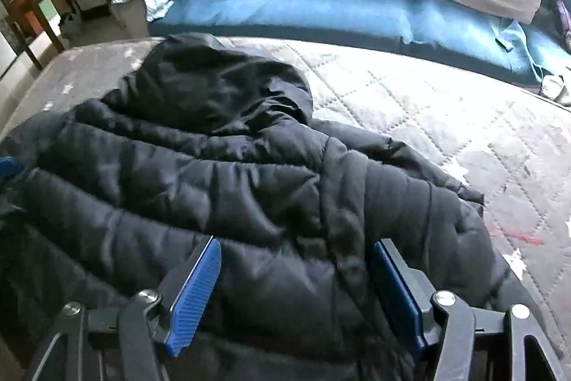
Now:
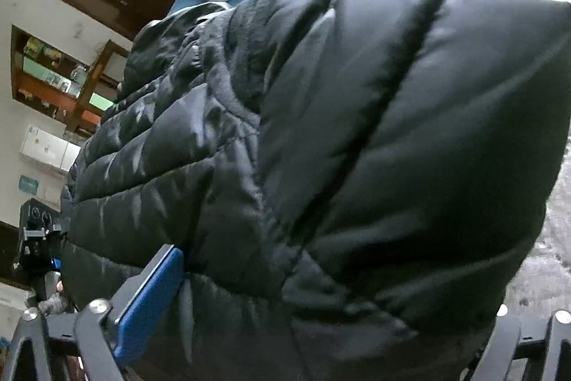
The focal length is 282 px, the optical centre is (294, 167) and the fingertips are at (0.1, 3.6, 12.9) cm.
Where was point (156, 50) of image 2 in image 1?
[207, 89]
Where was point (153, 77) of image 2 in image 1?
[191, 127]
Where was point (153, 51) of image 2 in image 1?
[202, 86]
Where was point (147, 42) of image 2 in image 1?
[194, 65]
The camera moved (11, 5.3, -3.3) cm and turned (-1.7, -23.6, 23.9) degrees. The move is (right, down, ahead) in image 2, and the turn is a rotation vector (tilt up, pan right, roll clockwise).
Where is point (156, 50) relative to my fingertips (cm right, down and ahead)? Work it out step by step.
In image 1: (207, 89)
Lens distortion: too large to triangulate
Depth: about 20.0 cm
Right of the camera: about -11.6 cm
Down from the camera: about -9.8 cm
From the fingertips = (right, down, depth) - fingertips = (-11.6, -9.8, 20.0) - (0.1, 3.6, 12.9) = (-11.7, -13.4, 7.1) cm
Would closing now pinch that exact spot? no
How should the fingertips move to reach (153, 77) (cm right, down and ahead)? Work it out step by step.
In image 1: (191, 127)
Lens distortion: too large to triangulate
Depth: about 19.9 cm
Right of the camera: about -11.4 cm
Down from the camera: about -7.3 cm
From the fingertips = (right, down, depth) - fingertips = (-11.4, -7.3, 19.9) - (0.1, 3.6, 12.9) = (-11.5, -10.9, 7.0) cm
Would closing now pinch that exact spot? no
